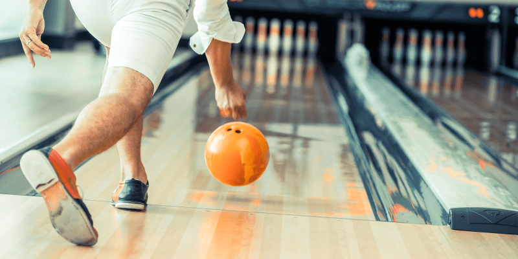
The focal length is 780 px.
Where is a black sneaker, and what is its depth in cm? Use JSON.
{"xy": [131, 195], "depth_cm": 250.1}
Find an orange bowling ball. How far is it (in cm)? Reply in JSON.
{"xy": [237, 153], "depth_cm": 267.1}
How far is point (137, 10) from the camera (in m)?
2.24
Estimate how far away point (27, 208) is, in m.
2.43
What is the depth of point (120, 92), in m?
2.13
